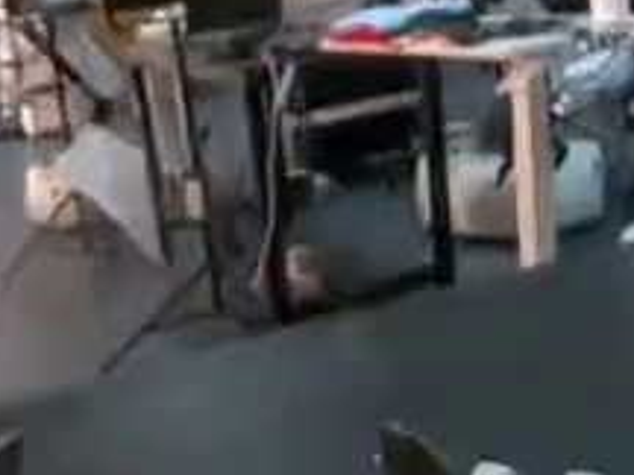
what's the real distance the point at (x=80, y=435) to the point at (x=80, y=51)
Give it in centimetres. A rough figure will do.
359 cm.
Quick sanity check: the point at (x=215, y=68) more than 500 cm out from the camera? Write 1 for yes and 0 for no.
0
Camera-to-point at (x=80, y=51) range (centimetres)? A rough figure will do.
393 cm.
Quick check: how far is the point at (x=321, y=98) from the point at (x=98, y=385) (centimetres)? A rough figure will do.
375 cm.
Does the point at (x=98, y=385) appear closer to the camera than the point at (x=297, y=33) in this picture? Write 1 for yes and 0 for no.
1
